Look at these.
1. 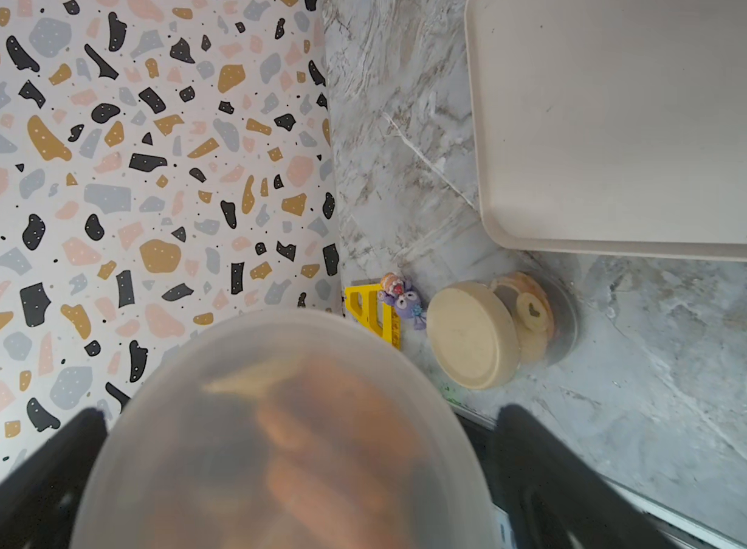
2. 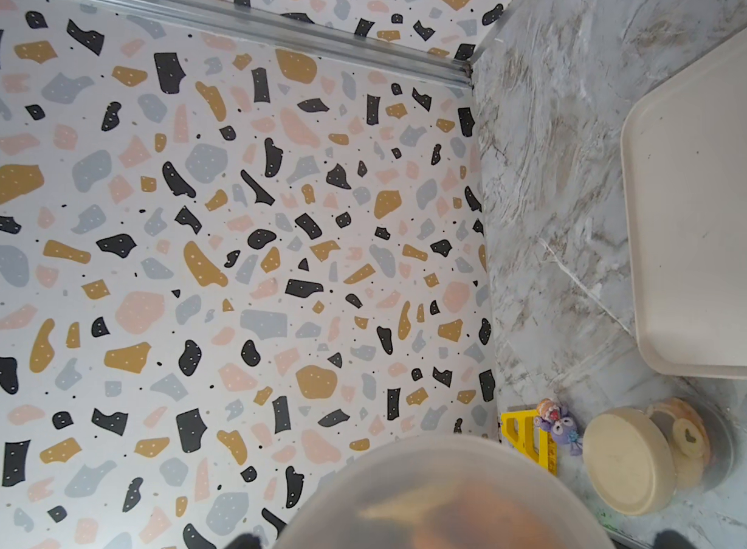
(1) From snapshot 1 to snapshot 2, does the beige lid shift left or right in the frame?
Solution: right
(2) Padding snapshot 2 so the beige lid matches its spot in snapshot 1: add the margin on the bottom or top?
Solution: bottom
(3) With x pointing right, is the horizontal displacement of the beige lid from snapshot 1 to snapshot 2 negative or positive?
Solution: positive
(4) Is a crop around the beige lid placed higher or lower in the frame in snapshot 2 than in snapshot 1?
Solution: lower
